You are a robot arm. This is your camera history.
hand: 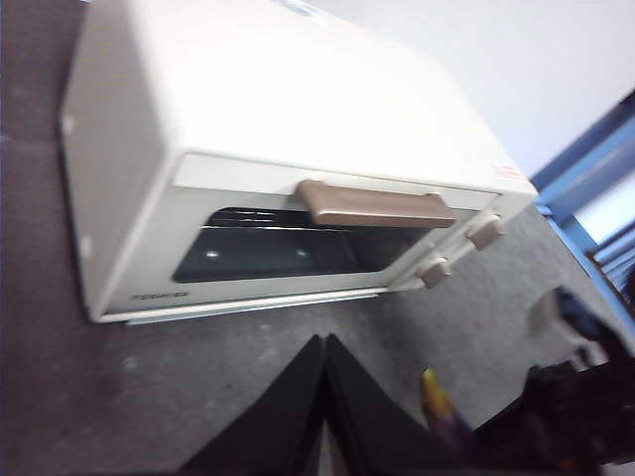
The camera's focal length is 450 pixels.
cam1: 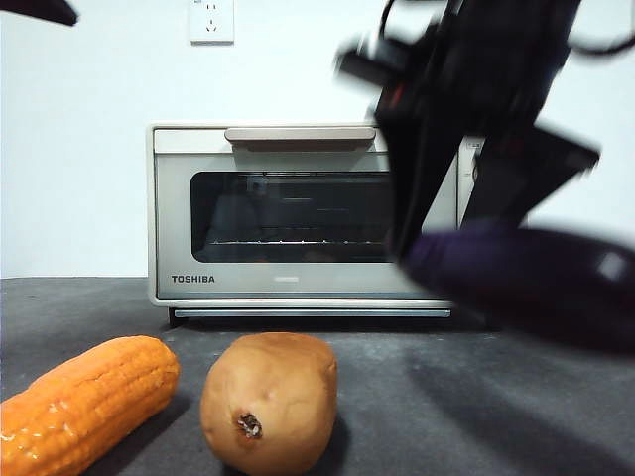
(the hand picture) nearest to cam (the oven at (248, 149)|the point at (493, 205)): The oven at (248, 149)
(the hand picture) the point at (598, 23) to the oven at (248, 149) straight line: 41.5 inches
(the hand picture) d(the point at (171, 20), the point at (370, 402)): 10.5 inches
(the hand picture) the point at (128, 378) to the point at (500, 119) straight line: 41.9 inches
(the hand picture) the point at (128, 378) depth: 13.1 inches
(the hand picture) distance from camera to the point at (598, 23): 38.3 inches
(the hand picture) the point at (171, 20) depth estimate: 10.7 inches
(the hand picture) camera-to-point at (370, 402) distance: 3.3 inches
